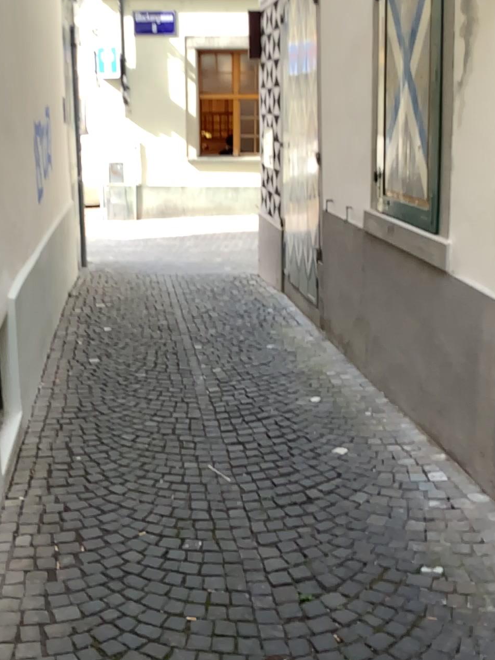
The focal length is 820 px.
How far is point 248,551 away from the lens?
328cm

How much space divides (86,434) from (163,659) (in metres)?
1.97

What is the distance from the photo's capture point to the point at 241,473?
401cm

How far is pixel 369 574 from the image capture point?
3.10 meters

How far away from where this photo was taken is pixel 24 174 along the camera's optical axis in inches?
184

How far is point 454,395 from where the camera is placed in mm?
3988

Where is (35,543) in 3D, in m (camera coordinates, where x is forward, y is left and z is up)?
(3.23, 0.82, -0.83)

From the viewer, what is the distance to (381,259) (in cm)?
489

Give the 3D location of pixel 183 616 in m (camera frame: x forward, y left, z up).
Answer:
(2.82, 0.22, -0.97)

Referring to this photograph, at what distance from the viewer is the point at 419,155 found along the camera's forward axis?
4284 mm

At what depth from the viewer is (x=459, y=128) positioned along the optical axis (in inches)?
147

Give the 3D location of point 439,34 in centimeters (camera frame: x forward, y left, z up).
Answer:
(388, -92, 142)

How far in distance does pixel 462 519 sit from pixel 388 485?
0.45 metres

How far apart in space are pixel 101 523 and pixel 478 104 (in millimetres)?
2392

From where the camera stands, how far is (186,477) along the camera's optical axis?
395 centimetres
